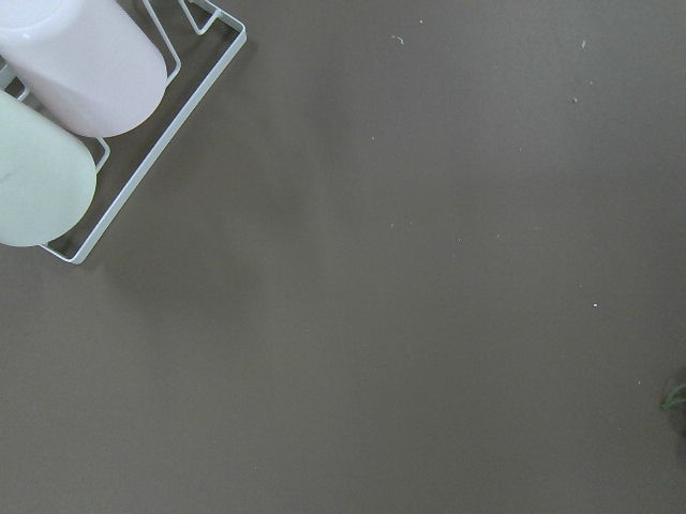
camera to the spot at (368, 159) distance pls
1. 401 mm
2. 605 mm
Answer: 1
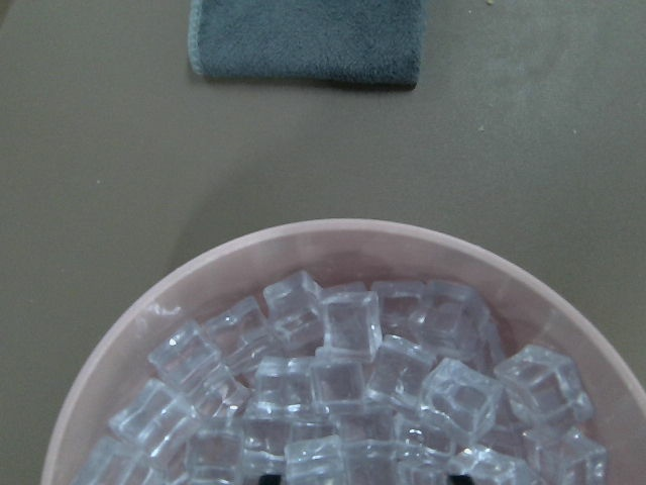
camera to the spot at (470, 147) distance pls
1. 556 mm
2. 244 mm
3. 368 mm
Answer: 2
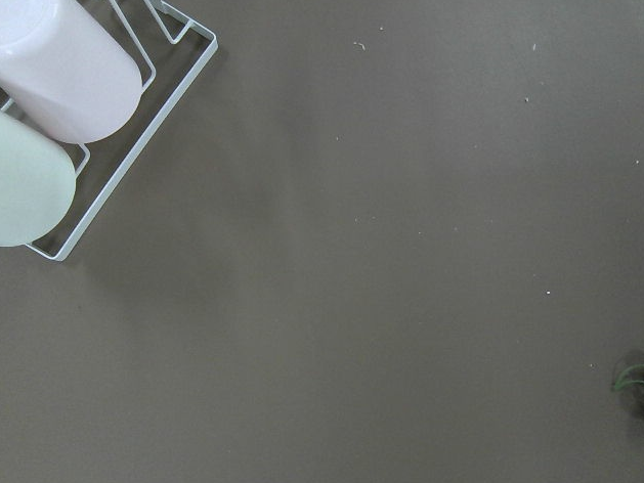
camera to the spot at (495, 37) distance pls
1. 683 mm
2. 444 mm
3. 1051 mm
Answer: 2
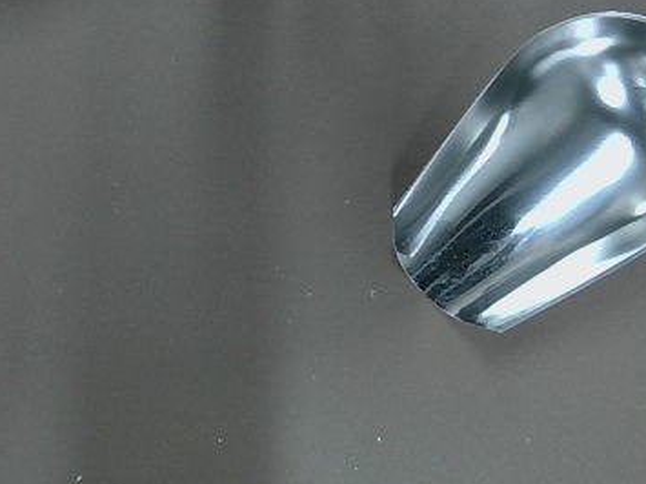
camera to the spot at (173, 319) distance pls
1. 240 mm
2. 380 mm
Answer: 2
